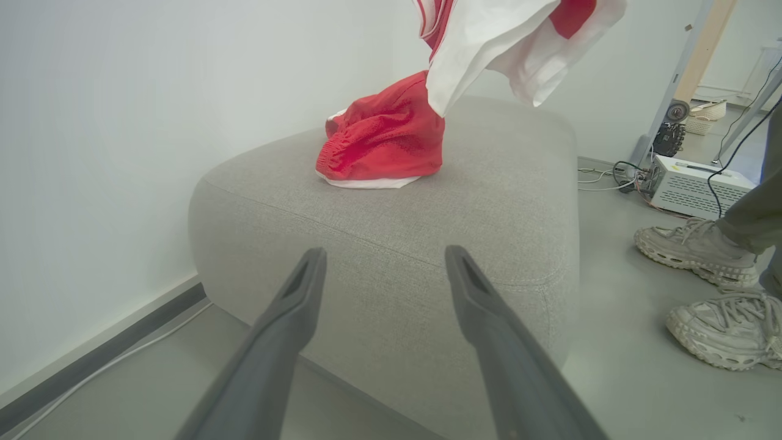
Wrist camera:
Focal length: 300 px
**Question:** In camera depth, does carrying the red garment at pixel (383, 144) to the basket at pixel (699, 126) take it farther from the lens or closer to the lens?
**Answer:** farther

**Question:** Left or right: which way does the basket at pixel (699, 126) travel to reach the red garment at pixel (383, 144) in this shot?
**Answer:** left

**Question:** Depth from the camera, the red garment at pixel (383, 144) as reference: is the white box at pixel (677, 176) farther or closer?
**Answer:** farther

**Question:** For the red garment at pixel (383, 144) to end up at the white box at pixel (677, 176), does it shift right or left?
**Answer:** right

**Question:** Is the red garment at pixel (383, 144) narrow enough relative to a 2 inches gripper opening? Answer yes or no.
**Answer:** no

